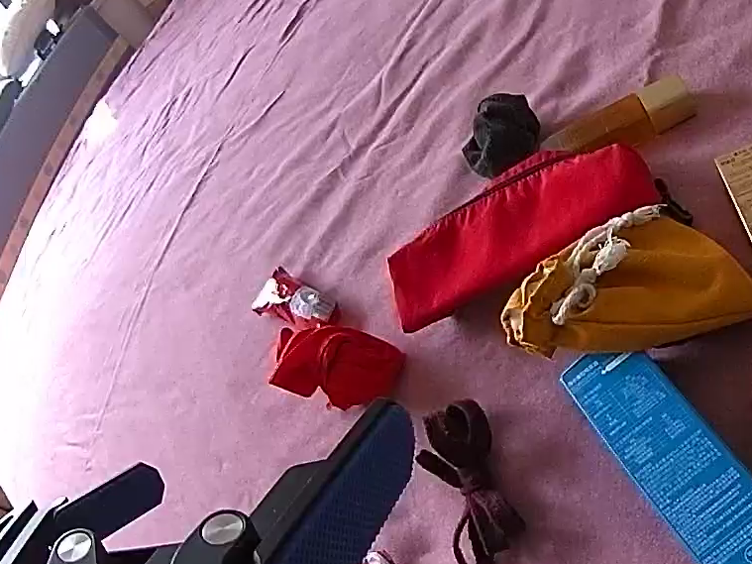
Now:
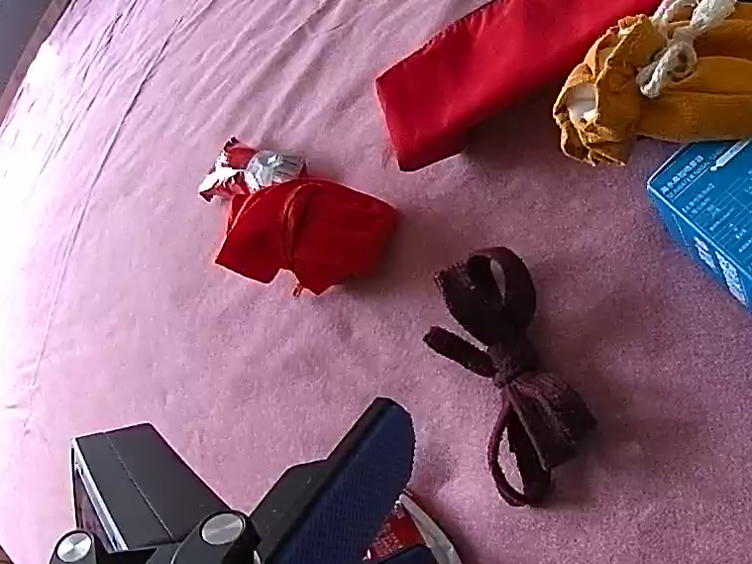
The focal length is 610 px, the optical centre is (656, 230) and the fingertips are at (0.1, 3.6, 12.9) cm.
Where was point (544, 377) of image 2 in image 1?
[492, 494]
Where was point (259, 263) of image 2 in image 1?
[301, 384]
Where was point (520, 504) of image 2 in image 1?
out of view
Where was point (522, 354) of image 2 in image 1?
[480, 476]
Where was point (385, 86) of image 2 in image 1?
[393, 266]
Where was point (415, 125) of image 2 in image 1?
[413, 302]
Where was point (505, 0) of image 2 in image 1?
[484, 201]
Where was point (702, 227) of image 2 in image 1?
[590, 414]
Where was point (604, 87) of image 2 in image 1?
[528, 316]
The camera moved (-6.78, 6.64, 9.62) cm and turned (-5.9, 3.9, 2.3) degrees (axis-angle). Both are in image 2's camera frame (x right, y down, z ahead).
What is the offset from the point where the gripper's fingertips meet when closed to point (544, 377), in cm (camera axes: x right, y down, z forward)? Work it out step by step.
Match in image 1: (492, 494)
Lens distortion: too large to triangulate
Depth ≈ 23.0 cm
Right of the camera ≈ -4.4 cm
Down from the camera ≈ 5.8 cm
Offset = (right, down, depth) - fingertips = (-4.4, 5.8, 23.0) - (0.1, 3.6, 12.9) = (-4.5, 2.2, 10.1) cm
If I closed now, would that point be between the fingertips? no
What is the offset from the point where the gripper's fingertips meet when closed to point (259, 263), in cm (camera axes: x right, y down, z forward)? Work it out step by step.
Match in image 1: (301, 384)
Lens distortion: too large to triangulate
Depth ≈ 26.8 cm
Right of the camera ≈ -20.7 cm
Down from the camera ≈ 1.7 cm
Offset = (right, down, depth) - fingertips = (-20.7, 1.7, 26.8) - (0.1, 3.6, 12.9) = (-20.8, -1.9, 13.9) cm
If I closed now, would that point be between the fingertips? no
